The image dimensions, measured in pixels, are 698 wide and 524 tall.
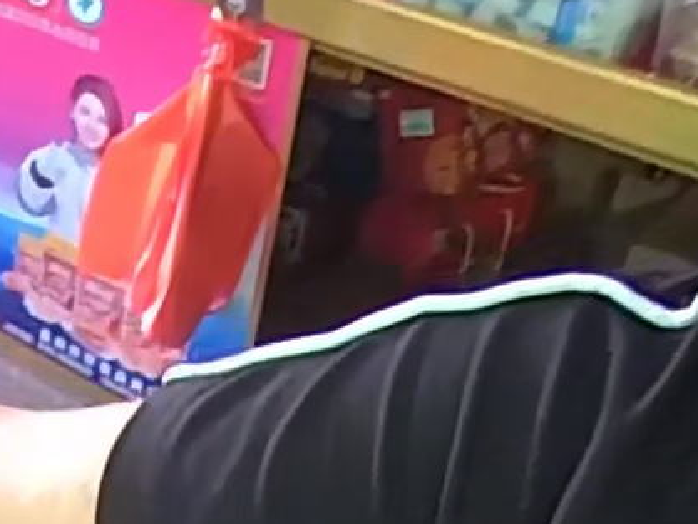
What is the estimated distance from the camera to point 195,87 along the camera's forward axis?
1.440m

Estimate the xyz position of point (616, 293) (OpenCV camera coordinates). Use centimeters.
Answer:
(4.9, 0.6, 23.1)

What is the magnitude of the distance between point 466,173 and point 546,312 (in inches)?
85.11

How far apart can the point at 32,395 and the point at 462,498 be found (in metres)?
1.771

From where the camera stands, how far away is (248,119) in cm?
152.3

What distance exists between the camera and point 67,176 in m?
1.690

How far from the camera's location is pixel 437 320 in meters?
0.253

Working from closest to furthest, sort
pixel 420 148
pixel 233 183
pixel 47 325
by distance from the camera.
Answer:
pixel 233 183 < pixel 47 325 < pixel 420 148

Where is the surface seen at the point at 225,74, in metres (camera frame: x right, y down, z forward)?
(-0.160, -0.240, 1.517)

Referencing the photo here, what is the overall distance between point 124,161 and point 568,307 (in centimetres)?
133.8

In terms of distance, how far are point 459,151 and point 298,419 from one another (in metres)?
2.151

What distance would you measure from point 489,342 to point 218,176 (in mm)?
1304

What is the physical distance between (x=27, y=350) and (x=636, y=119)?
1085 millimetres

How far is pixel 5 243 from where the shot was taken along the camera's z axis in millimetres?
1881

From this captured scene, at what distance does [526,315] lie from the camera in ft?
0.786

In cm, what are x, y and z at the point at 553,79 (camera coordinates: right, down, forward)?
(20.1, -18.3, 125.6)

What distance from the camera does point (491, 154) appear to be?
2.435 metres

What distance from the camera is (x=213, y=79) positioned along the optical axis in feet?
4.828

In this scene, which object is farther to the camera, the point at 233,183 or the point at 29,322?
the point at 29,322

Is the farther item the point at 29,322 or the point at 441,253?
the point at 441,253

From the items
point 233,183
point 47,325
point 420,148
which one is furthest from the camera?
point 420,148

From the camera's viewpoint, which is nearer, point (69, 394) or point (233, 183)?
point (233, 183)

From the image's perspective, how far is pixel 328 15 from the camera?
1.412 m
